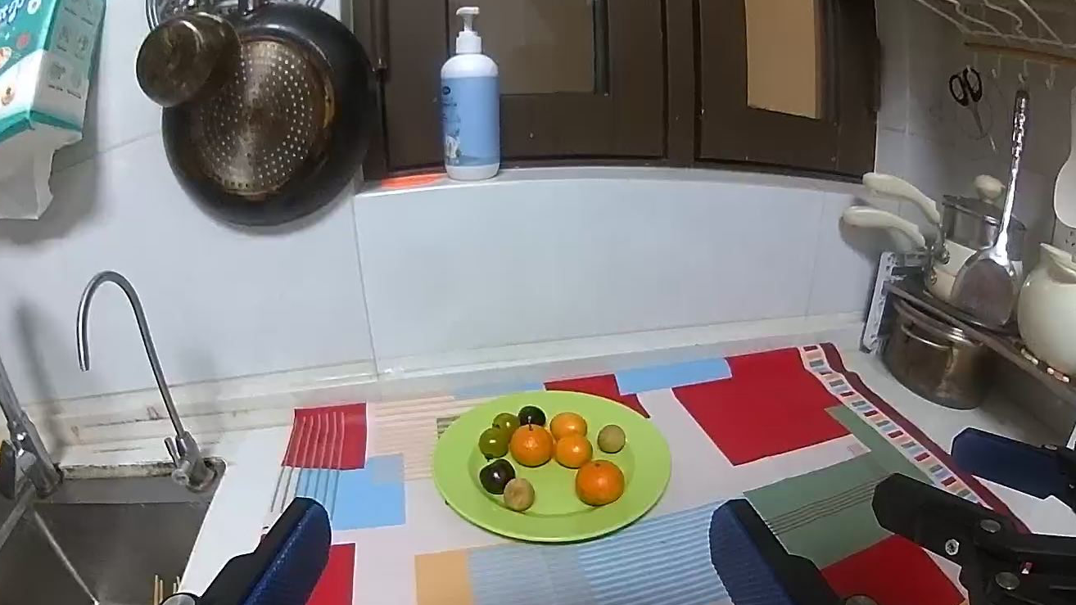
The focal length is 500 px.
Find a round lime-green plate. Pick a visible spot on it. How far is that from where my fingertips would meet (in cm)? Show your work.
Where the fingertips would meet: pixel (519, 495), depth ≈ 13.1 cm
Round lime-green plate: pixel (555, 516), depth ≈ 40.1 cm
Forward = object depth - fingertip depth = 40.1 - 13.1 = 27.0 cm
Right of the fingertips ≈ 3.0 cm
Down from the fingertips ≈ 9.1 cm
Total distance = sqrt(forward^2 + right^2 + down^2) = sqrt(27.0^2 + 3.0^2 + 9.1^2) = 28.6 cm
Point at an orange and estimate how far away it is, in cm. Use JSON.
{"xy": [600, 480], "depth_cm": 40.1}
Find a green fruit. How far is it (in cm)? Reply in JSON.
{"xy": [495, 439], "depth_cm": 47.3}
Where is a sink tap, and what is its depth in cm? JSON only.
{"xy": [191, 468], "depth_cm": 44.4}
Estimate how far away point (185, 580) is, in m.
0.330
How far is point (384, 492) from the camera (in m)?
0.443
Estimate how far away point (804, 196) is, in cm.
55.2
